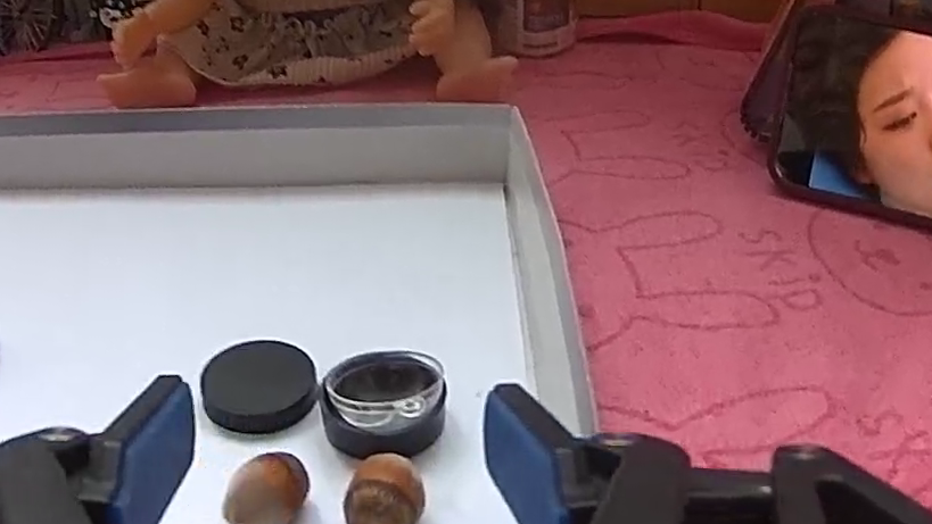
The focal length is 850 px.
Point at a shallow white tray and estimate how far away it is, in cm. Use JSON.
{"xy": [120, 244], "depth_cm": 31.6}
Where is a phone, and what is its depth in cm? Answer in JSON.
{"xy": [923, 127], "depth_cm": 28.8}
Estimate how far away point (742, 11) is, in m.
0.493
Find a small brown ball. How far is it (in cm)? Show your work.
Position in the image: (386, 497)
Edge pixels: (345, 498), (423, 498)
Apparent size = 423 - 345 = 78 px
True size ≈ 1.8 cm
Depth = focal length * true size / apparent size = 850 * 1.8 / 78 = 19.6 cm
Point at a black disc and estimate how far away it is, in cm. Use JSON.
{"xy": [258, 383], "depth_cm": 23.5}
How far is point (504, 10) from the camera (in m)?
0.468
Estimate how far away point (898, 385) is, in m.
0.216
